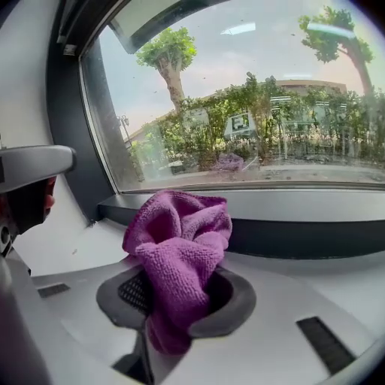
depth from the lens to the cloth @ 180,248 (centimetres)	6.6
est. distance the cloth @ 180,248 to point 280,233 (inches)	3.7
